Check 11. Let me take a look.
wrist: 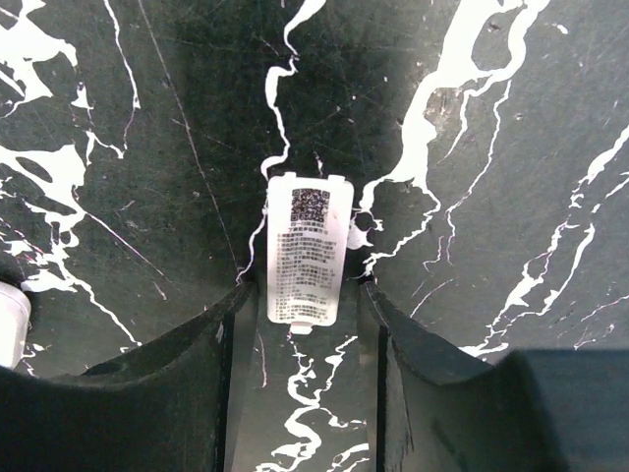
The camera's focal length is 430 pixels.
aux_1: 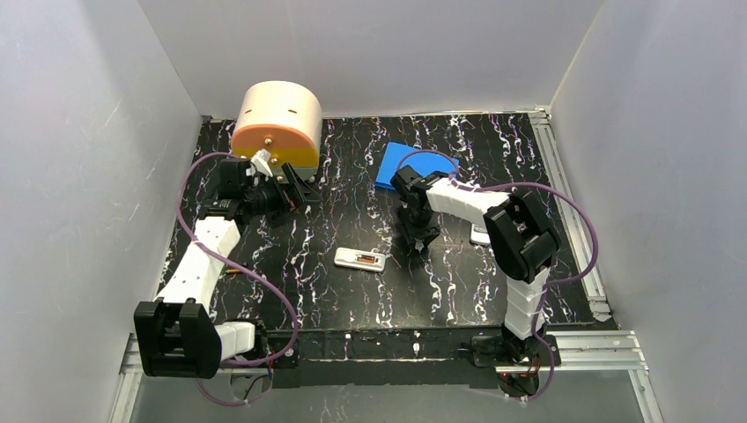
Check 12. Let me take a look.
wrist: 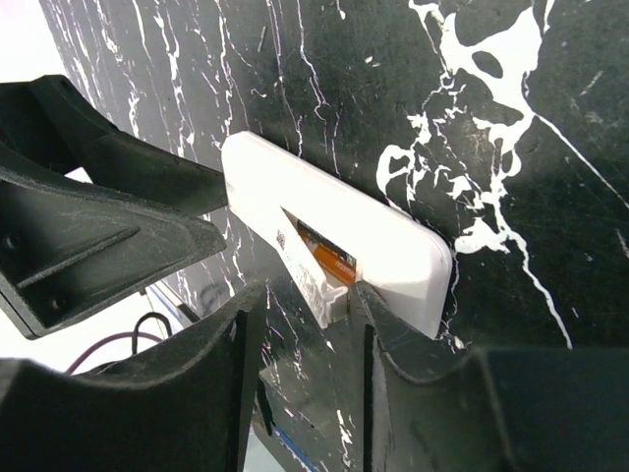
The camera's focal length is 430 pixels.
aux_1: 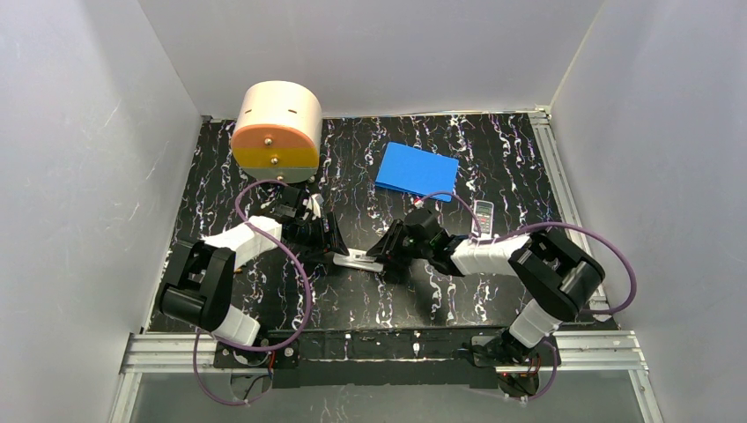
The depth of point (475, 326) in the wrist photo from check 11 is 16.3 centimeters.
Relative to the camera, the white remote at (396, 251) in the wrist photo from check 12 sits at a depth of 13.5 centimeters.
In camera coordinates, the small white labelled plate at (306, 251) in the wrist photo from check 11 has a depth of 13.5 centimeters.
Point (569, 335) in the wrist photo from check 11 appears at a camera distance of 16.6 centimeters.
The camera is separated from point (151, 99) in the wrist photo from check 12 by 32.8 centimeters.
